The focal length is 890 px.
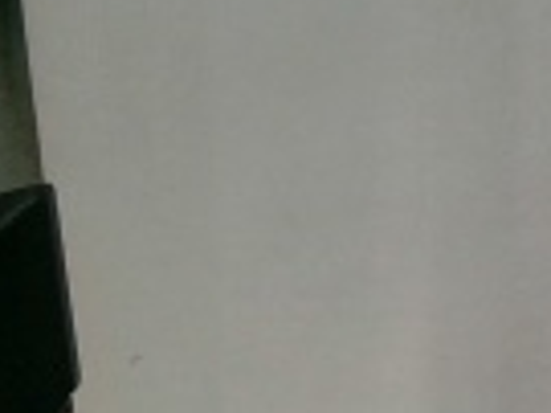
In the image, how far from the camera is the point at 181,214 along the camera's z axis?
0.24 m

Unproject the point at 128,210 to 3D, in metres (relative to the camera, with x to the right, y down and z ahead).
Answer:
(-0.037, 0.001, 0.242)

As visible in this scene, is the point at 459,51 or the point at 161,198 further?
the point at 161,198

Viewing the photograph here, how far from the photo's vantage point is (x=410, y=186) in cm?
22.5

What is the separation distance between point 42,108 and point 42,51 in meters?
0.01

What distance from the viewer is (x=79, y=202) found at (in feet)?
0.80

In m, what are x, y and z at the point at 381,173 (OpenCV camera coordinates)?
(0.028, -0.008, 0.226)

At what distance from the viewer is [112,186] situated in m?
0.24

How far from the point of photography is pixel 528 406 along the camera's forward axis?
0.23 m

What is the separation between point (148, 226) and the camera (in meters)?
0.24

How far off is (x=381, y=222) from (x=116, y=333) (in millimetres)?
78

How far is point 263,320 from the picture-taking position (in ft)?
0.79

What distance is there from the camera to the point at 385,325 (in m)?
0.23

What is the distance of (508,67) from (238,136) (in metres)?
0.07

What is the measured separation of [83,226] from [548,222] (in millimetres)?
122

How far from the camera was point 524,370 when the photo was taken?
22.8 centimetres

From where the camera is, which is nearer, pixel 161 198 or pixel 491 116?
pixel 491 116

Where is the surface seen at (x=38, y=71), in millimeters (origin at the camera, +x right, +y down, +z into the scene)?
(-60, -35, 241)

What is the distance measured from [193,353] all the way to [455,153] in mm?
88

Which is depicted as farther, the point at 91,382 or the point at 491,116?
the point at 91,382

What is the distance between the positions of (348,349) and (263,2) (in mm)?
93
